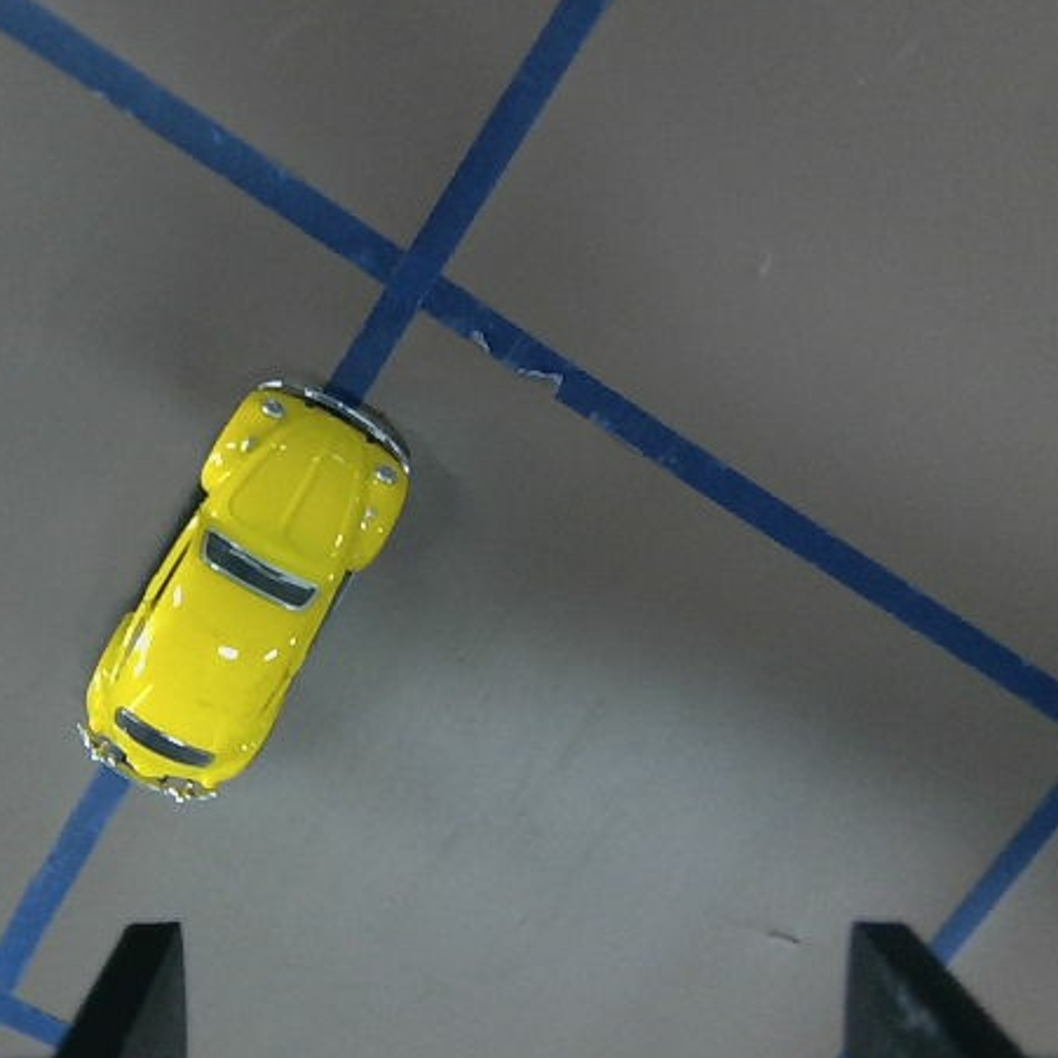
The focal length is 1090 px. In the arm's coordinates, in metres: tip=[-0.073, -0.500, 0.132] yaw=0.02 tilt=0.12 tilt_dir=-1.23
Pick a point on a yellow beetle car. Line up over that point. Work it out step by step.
Yellow beetle car: pixel (249, 592)
Where the gripper would land: (452, 648)
Offset right in the image ≈ -0.049 m
Offset up in the image ≈ 0.028 m
Image right, in the arm's axes = (cos(yaw), sin(yaw)) = (cos(0.02), sin(0.02)) = (1.000, 0.020)
Image up, in the arm's axes = (-sin(yaw), cos(yaw)) = (-0.020, 1.000)
Move = offset right × image right + offset up × image up = -0.049 × (1.000, 0.020) + 0.028 × (-0.020, 1.000) = (-0.050, 0.027) m
Target = tip + move = (-0.073, -0.500) + (-0.050, 0.027) = (-0.123, -0.473) m
Distance to move = √((-0.050)² + 0.027²) = 0.057 m
Already lined up (within 0.02 m)? 0.057 ≥ 0.02, so no
